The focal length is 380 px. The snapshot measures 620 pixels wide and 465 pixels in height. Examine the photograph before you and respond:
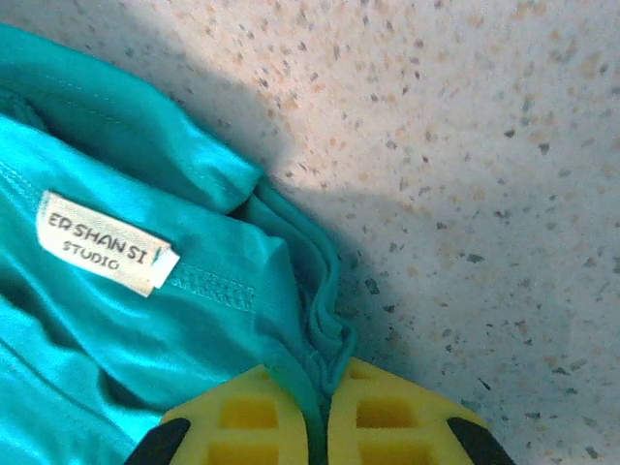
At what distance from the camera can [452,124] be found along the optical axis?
0.098 metres

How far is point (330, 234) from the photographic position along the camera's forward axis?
0.111 metres

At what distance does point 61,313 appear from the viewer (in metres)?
0.108

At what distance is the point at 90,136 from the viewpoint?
0.393ft

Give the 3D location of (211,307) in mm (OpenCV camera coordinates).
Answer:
(-27, 19, 102)

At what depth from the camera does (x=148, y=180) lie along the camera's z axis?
0.374ft

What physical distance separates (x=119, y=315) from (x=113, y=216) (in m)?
0.028

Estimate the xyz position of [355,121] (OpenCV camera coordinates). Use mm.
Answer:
(12, -33, 108)

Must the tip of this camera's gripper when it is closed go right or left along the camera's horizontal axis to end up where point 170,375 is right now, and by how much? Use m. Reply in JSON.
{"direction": "left", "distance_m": 0.040}

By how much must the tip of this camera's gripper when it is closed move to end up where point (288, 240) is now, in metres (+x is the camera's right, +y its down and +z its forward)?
(-0.008, -0.033, 0.014)

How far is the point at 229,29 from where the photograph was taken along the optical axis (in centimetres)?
12.2

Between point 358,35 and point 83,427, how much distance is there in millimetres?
145

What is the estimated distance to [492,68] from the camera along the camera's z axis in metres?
0.094

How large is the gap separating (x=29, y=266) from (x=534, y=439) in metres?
0.145

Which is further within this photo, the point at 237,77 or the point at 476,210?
the point at 237,77

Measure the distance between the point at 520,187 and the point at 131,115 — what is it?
111 mm

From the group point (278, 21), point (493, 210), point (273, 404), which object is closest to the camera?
point (273, 404)

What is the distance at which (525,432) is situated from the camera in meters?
0.094

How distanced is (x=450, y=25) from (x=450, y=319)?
76 mm

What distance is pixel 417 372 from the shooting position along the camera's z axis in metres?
0.103

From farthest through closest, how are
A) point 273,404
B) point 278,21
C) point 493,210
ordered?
point 278,21
point 493,210
point 273,404

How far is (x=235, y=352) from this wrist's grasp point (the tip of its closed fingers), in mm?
23

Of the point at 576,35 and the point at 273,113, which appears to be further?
the point at 273,113

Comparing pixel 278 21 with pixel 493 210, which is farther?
pixel 278 21

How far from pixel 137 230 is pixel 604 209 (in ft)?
0.379

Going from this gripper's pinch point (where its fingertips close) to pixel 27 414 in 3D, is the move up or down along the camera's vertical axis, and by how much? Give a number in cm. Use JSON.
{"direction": "down", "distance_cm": 2.3}

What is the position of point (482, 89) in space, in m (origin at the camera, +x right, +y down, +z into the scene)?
(0.043, -0.037, 0.095)
